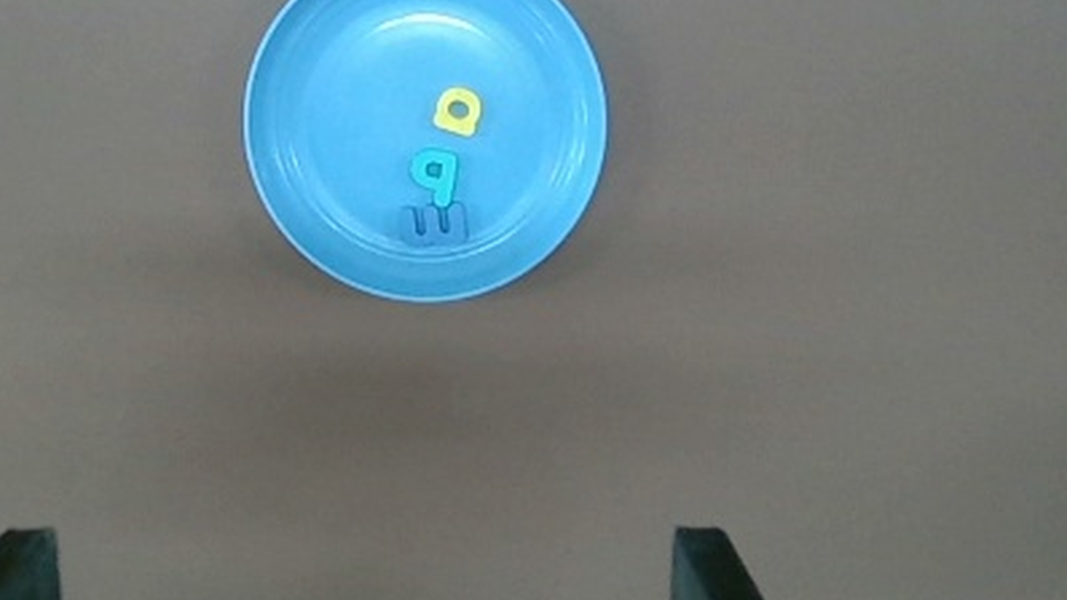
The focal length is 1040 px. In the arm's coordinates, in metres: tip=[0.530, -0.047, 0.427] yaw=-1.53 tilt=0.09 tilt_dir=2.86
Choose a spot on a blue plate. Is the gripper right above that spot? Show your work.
Blue plate: pixel (422, 188)
Where the gripper would land: (438, 136)
Error right in the image ≈ -0.009 m
Error up in the image ≈ -0.029 m
Image right, in the arm's axes = (cos(yaw), sin(yaw)) = (cos(-1.53), sin(-1.53)) = (0.041, -0.999)
Image up, in the arm's axes = (-sin(yaw), cos(yaw)) = (0.999, 0.041)
Move = error right × image right + error up × image up = -0.009 × (0.041, -0.999) + (-0.029) × (0.999, 0.041) = (-0.029, 0.008) m
Goal = tip + move = (0.530, -0.047) + (-0.029, 0.008) = (0.501, -0.039) m
Length of the move = √((-0.029)² + 0.008²) = 0.030 m
Lined up (within 0.02 m)? 0.030 ≥ 0.02, so no
